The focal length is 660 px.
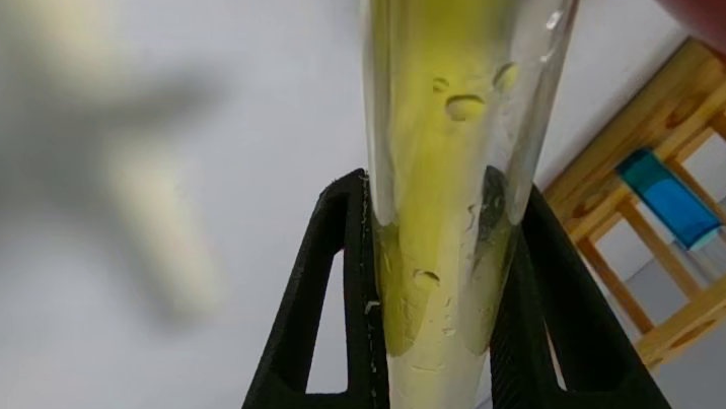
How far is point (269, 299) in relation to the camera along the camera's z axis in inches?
10.94

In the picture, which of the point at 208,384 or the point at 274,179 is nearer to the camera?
the point at 274,179

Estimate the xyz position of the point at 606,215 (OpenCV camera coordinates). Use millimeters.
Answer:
(122, 6, 327)

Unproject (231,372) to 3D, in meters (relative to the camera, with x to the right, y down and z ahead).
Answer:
(-0.063, 0.081, 0.317)

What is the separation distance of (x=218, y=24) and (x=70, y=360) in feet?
0.49

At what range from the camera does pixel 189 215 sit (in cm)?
20.7

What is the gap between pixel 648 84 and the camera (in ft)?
0.89

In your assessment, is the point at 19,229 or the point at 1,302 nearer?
the point at 19,229

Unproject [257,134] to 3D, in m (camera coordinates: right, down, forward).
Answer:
(-0.031, -0.020, 0.193)

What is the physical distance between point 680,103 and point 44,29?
9.32 inches

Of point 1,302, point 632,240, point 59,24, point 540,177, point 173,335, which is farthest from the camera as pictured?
point 632,240

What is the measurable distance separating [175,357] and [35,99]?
158 millimetres

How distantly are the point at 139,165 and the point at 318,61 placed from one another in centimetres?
5.6

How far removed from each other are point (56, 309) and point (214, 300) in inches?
2.37

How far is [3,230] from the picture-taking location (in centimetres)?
17.5

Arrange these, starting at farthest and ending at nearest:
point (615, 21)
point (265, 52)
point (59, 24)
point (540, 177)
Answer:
point (540, 177) > point (615, 21) > point (265, 52) > point (59, 24)

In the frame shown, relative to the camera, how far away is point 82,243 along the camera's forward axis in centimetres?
19.4

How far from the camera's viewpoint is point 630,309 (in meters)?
0.33

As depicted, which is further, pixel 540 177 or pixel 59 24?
pixel 540 177

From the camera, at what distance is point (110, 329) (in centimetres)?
23.8

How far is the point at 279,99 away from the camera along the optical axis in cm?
18.6

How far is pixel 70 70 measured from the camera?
14.7 cm

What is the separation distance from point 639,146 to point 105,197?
21.6cm
